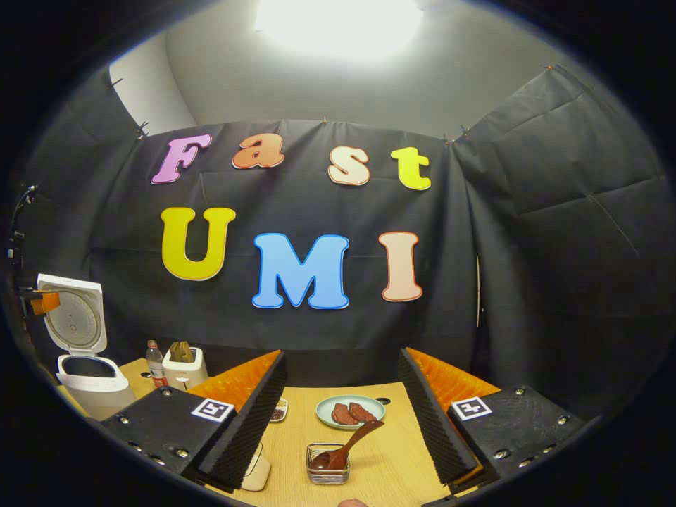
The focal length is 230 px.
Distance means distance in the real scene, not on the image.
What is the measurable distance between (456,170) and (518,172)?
41.5cm

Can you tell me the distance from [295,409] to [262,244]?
66.4cm

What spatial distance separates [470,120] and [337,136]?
213.7cm

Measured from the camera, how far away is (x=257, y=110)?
6.796 feet

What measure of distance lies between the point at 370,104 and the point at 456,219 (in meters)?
2.019

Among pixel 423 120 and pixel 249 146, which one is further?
pixel 423 120

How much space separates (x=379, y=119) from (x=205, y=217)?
2.400m

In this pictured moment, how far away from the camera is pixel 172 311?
67.2 cm

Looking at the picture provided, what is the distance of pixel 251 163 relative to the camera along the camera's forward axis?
84.4cm

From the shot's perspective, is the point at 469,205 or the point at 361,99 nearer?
the point at 469,205

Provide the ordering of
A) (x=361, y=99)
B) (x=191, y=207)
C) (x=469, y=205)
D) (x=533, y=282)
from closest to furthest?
(x=533, y=282)
(x=191, y=207)
(x=469, y=205)
(x=361, y=99)

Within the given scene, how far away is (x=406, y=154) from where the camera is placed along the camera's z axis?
3.346ft

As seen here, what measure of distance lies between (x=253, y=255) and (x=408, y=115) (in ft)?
8.126

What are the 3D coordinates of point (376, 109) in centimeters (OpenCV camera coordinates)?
(42.4, -186.3, 204.9)

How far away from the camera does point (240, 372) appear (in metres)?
0.108

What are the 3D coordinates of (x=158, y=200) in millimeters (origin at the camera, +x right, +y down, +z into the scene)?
(-784, -267, 721)

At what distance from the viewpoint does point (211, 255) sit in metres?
0.751

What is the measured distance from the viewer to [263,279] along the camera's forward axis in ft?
2.590

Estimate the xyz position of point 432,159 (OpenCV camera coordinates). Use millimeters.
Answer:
(510, -582, 1052)

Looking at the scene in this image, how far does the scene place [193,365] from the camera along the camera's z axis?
47.9 centimetres

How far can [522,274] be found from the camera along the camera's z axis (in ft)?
2.119

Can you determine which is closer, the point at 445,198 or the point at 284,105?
the point at 445,198

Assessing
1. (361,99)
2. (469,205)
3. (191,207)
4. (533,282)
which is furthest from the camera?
(361,99)
